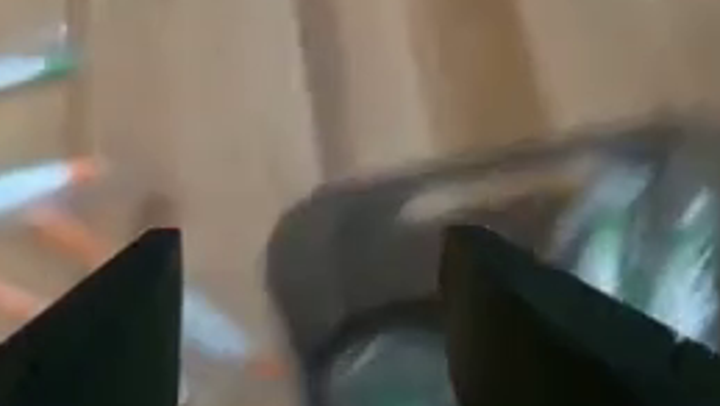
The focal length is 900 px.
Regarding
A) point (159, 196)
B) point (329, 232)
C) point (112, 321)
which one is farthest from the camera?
point (159, 196)

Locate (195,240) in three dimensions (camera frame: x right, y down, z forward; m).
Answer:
(-0.060, 0.014, 0.328)

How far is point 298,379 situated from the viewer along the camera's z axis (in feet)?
1.003

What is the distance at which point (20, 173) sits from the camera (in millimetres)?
333

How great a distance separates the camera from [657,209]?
0.255 meters

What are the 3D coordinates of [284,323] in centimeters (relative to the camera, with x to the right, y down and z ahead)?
(-2.6, 4.0, 31.0)

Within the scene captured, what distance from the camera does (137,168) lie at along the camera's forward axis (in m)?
0.341

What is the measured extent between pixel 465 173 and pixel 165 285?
17.0 centimetres

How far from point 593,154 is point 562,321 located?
17.9cm

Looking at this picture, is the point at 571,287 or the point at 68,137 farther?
the point at 68,137

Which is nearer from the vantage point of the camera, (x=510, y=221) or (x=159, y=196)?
(x=510, y=221)

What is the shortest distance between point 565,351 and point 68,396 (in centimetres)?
4.0

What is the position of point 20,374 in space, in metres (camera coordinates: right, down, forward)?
(-0.025, 0.013, 0.066)

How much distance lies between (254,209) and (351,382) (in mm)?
72

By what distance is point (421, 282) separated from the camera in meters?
0.310

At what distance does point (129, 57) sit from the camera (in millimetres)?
362

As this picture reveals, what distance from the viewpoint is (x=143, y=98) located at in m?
0.353

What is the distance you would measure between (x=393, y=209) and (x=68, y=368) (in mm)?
193

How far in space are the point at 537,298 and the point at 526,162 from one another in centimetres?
16.9

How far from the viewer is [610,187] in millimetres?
254

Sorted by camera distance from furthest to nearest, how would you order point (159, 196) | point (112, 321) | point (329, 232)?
point (159, 196)
point (329, 232)
point (112, 321)

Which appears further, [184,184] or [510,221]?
[184,184]

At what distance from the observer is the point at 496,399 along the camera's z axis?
9.2cm
